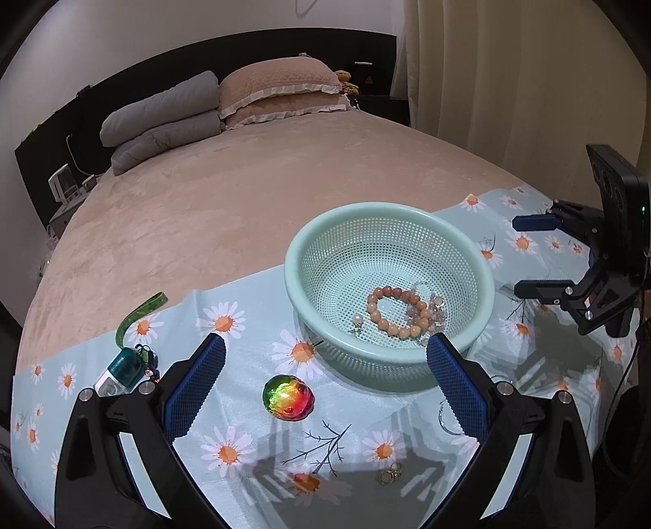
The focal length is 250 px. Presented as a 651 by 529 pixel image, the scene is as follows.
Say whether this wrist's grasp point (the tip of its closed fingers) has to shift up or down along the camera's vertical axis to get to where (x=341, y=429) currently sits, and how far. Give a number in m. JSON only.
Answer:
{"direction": "down", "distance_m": 0.112}

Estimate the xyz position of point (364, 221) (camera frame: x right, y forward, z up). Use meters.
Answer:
(0.050, 0.312, 0.054)

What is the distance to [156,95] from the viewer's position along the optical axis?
0.784 metres

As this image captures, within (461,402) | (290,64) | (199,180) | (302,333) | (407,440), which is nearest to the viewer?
(461,402)

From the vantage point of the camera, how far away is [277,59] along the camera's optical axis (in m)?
1.039

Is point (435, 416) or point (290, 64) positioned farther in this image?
point (290, 64)

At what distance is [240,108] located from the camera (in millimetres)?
1029

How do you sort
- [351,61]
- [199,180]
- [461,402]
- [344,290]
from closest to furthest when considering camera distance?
1. [461,402]
2. [344,290]
3. [199,180]
4. [351,61]

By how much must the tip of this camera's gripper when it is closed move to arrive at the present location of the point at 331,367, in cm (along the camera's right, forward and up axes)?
(0.7, 10.3, -6.7)

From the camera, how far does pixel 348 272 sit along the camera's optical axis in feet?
1.070

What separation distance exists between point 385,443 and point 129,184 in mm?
1046

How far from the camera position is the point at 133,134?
797 mm

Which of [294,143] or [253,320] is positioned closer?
[253,320]

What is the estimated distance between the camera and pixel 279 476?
0.510ft

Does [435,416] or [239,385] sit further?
[239,385]

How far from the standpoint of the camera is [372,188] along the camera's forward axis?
0.485 m

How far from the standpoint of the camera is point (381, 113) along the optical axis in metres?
1.429

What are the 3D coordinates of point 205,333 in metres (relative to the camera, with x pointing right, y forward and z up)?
(-0.134, 0.251, -0.077)

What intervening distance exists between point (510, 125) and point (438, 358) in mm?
1353

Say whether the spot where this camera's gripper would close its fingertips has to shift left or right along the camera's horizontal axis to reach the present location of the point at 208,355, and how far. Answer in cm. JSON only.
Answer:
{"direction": "left", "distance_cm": 4.8}

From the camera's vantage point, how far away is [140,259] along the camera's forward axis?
36.5 centimetres

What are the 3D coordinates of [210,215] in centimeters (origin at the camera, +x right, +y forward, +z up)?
(-21.8, 43.8, 9.4)

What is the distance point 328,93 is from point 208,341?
4.512ft

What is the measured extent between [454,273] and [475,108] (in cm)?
131.3

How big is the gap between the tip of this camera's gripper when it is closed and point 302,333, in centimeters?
13.6

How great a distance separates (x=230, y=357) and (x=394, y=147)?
707mm

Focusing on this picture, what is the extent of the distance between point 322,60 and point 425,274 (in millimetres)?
1673
